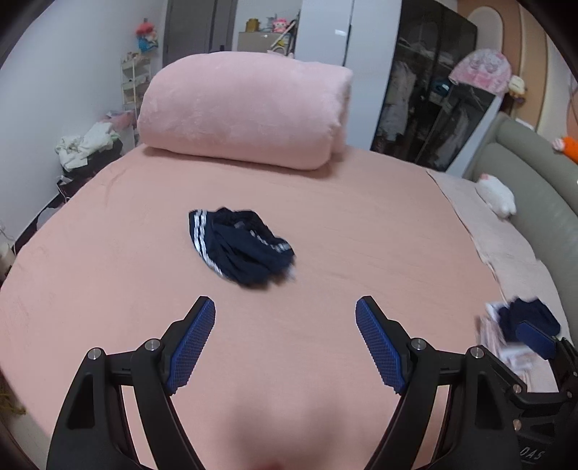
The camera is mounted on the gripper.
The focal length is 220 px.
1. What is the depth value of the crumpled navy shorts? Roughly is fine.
About 404 mm.
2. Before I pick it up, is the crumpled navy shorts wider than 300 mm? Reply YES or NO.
NO.
